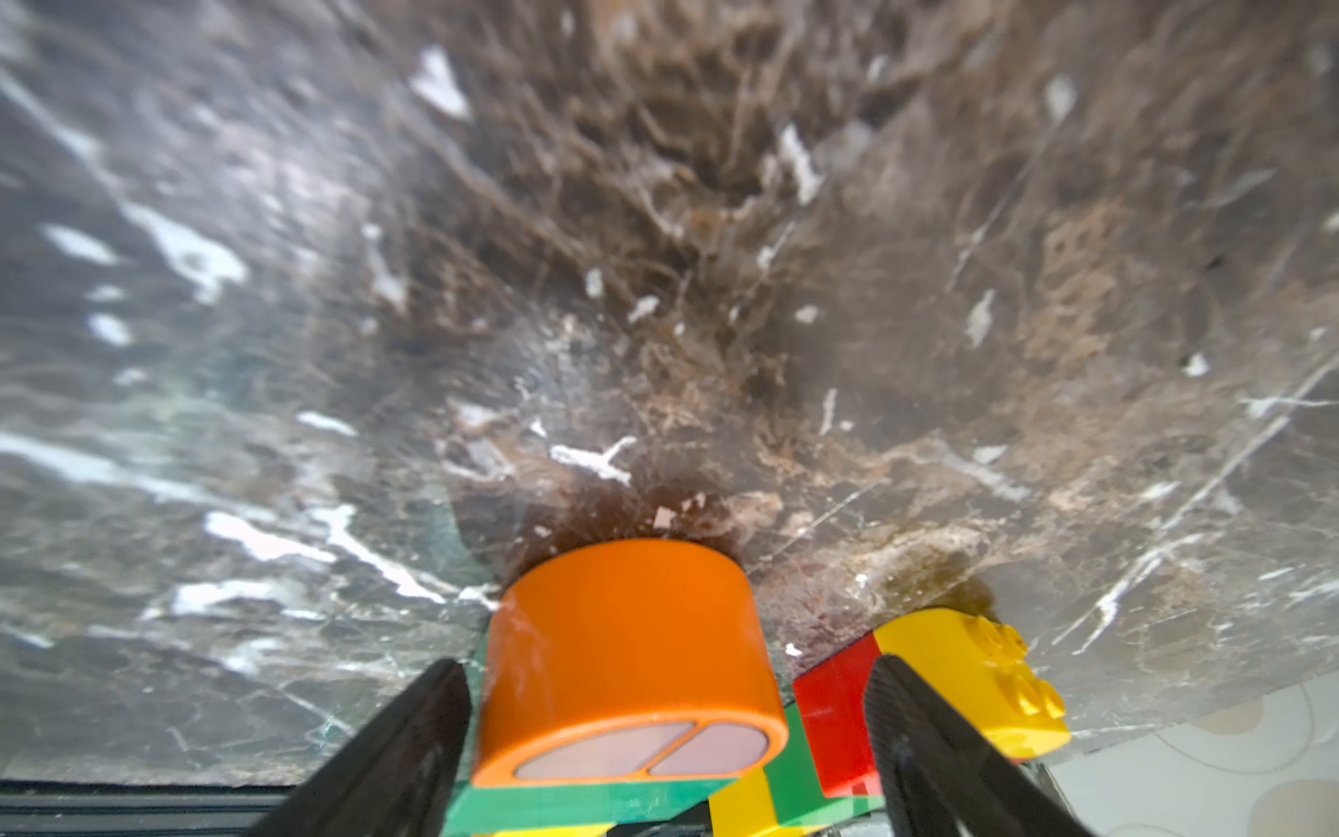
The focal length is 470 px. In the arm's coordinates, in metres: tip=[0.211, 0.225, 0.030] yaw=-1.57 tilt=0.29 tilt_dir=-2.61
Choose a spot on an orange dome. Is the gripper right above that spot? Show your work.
Orange dome: pixel (622, 652)
Going straight down, the gripper lands at: (670, 683)
Offset right in the picture ~ -0.009 m
Offset up in the picture ~ 0.017 m
Picture right, in the arm's axes = (cos(yaw), sin(yaw)) = (cos(-1.57), sin(-1.57)) = (0.001, -1.000)
Picture up, in the arm's axes = (-sin(yaw), cos(yaw)) = (1.000, 0.001)
Move = offset right * picture right + offset up * picture up = -0.009 * (0.001, -1.000) + 0.017 * (1.000, 0.001) = (0.017, 0.009) m
New position = tip + move = (0.211, 0.225) + (0.017, 0.009) = (0.228, 0.234) m
Distance to move = sqrt(0.017**2 + 0.009**2) = 0.019 m
Lined up (within 0.02 m)? 0.019 < 0.02, so yes
